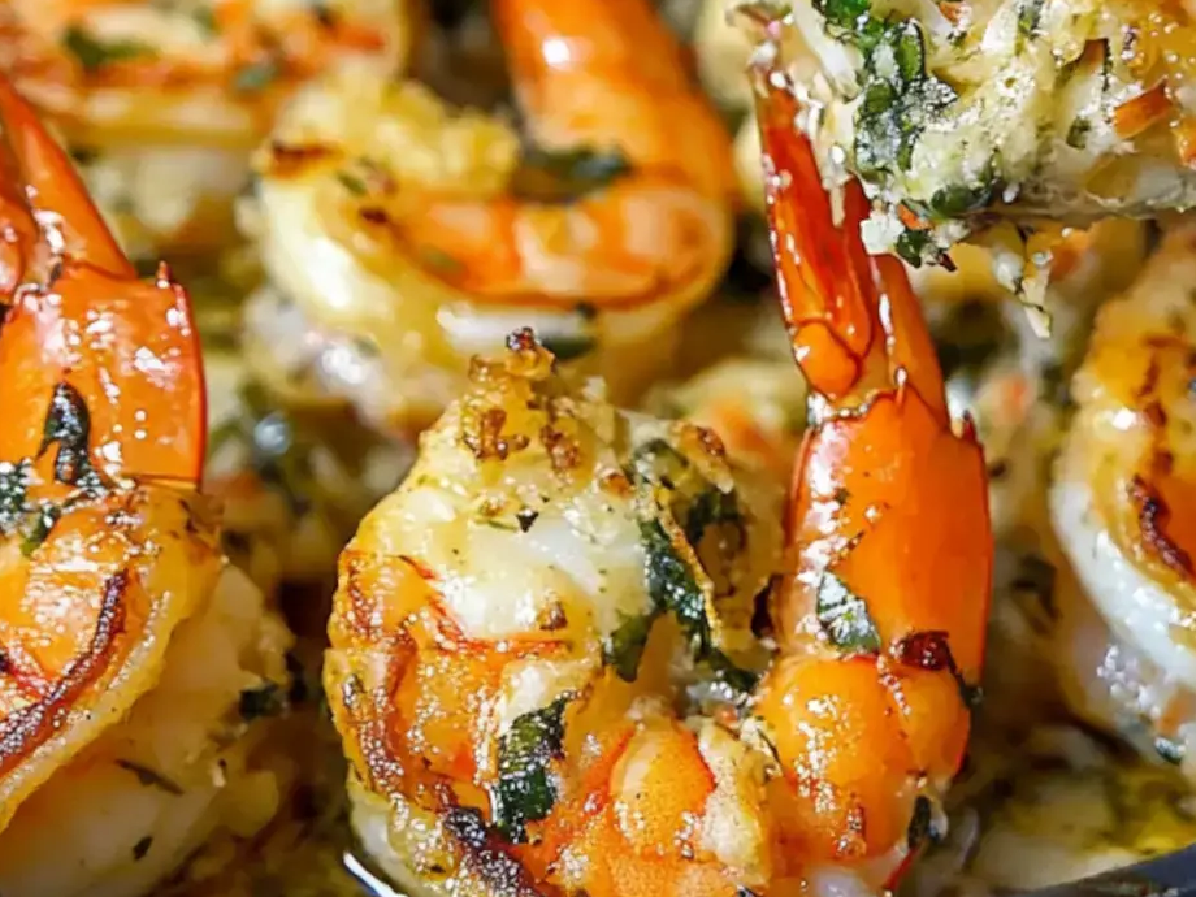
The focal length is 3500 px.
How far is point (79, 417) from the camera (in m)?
0.28
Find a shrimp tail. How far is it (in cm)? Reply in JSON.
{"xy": [37, 263], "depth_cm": 29.1}
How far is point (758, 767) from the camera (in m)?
0.27
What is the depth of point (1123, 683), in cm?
29.5
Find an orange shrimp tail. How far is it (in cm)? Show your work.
Pixel: (869, 425)
Opposite edges: (770, 79), (957, 671)
Apparent size = sqrt((957 - 770)^2 + (671 - 79)^2) = 621 px
Actual size: about 4.9 cm
Depth = focal length * actual size / apparent size = 3500 * 4.9 / 621 = 27.6 cm
